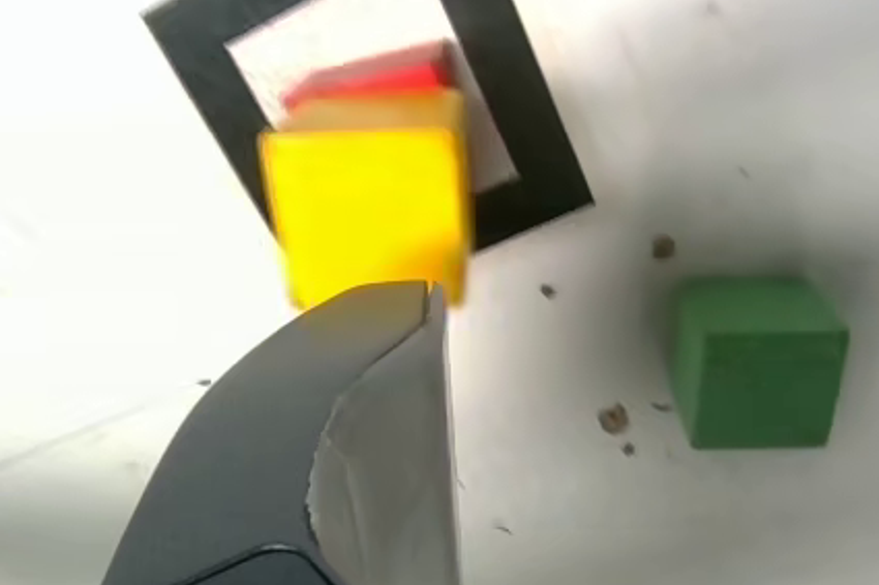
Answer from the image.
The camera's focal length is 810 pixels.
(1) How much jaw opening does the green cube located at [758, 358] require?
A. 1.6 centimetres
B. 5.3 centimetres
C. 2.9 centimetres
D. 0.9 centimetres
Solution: B.
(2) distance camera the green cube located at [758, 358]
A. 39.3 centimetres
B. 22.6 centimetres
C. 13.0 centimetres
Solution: B.
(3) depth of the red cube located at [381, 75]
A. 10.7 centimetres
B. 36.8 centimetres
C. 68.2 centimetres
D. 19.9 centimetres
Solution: D.
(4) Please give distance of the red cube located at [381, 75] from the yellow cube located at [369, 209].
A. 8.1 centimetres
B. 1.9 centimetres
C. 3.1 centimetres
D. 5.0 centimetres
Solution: D.
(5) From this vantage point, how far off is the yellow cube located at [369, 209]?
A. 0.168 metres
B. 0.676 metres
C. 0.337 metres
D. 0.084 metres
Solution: A.
